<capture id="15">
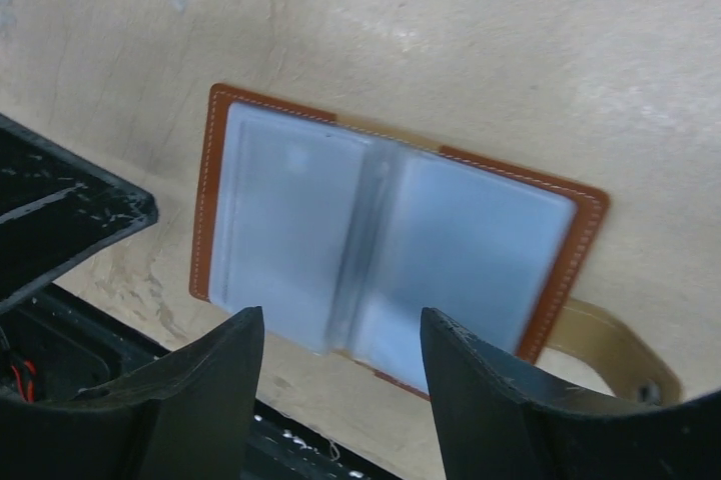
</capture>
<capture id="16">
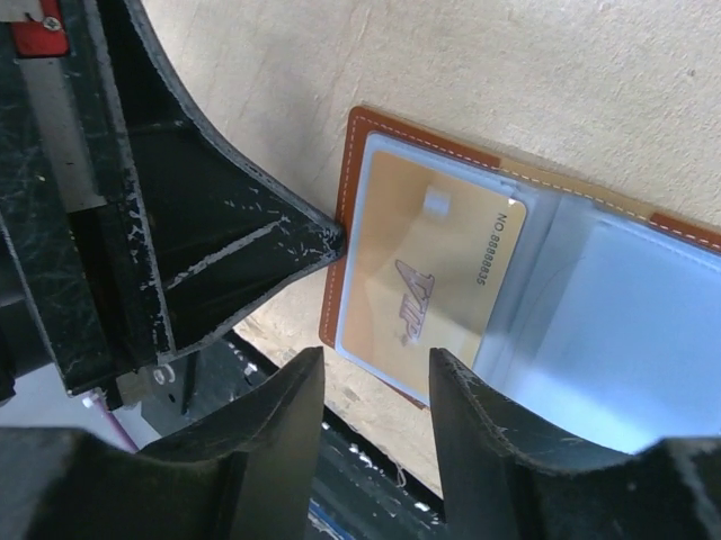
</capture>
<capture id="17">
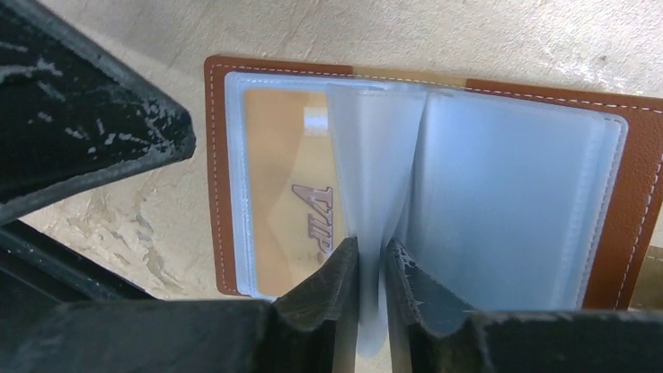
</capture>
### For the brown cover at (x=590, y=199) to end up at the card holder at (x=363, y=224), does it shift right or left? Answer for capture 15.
left

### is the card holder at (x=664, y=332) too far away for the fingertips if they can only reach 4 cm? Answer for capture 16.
yep

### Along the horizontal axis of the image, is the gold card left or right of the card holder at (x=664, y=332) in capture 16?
left

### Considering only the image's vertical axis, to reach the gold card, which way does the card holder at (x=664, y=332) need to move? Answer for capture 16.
up

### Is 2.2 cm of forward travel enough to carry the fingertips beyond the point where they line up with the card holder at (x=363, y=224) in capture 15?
nope

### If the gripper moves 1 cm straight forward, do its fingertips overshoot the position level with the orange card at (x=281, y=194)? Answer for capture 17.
nope

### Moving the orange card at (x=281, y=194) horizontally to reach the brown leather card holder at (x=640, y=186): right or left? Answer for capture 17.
right

